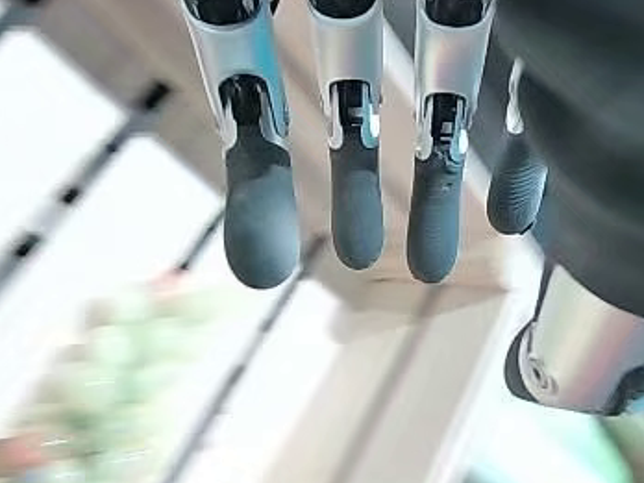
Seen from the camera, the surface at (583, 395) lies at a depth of 11cm.
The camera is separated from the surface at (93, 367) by 31cm.
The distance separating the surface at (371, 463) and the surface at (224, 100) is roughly 28cm.
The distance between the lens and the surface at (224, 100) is 15cm.
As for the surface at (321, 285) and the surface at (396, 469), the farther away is the surface at (321, 285).
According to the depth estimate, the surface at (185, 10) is 13cm from the camera.
